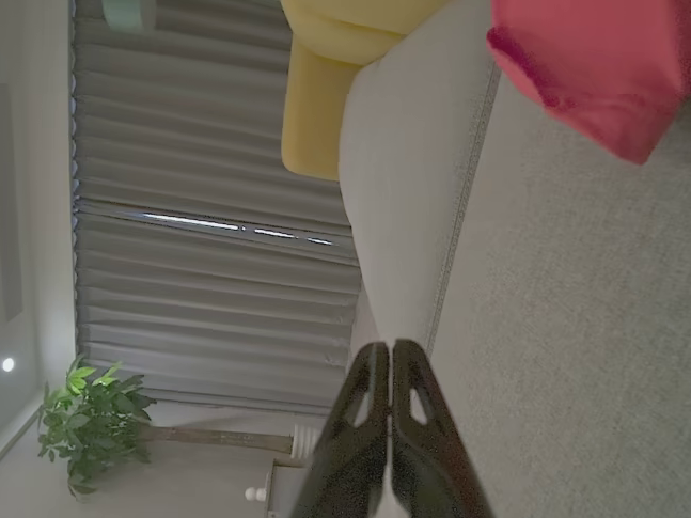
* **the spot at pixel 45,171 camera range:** 3.58 metres
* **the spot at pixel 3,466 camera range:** 3.25 metres
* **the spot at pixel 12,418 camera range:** 3.70 metres
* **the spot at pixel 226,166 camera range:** 3.66 metres
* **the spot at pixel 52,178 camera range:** 3.59 metres
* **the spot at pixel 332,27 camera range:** 1.61 metres
